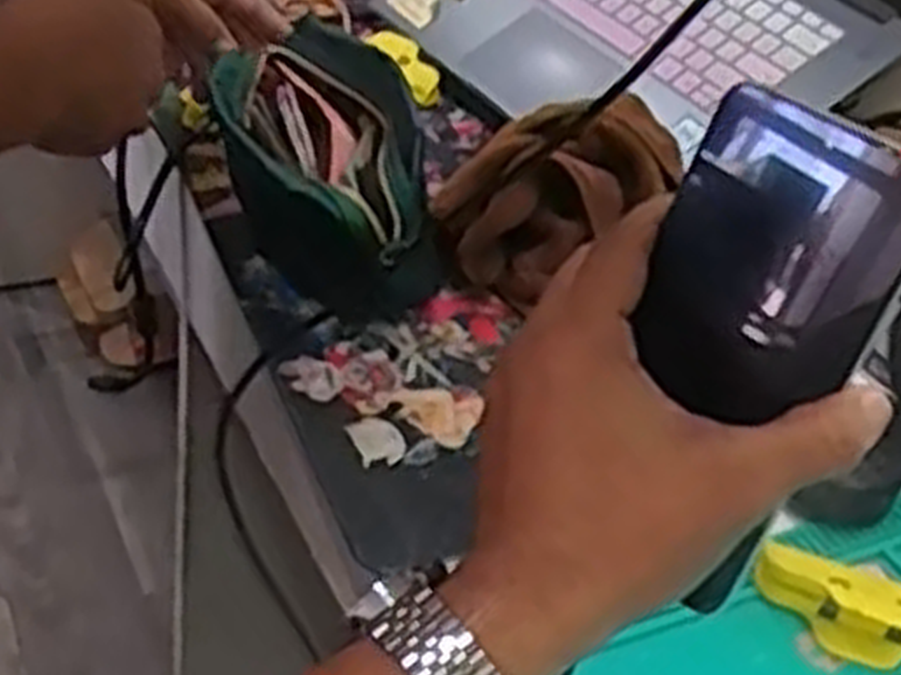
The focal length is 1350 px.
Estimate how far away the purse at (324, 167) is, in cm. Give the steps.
Endpoints: (301, 18), (388, 319)
Real size ≈ 18.1 cm
Apparent size = sqrt((388 - 301)^2 + (319 - 18)^2) = 313 px
Distance = focal length * real size / apparent size = 1350 * 18.1 / 313 = 78.1 cm
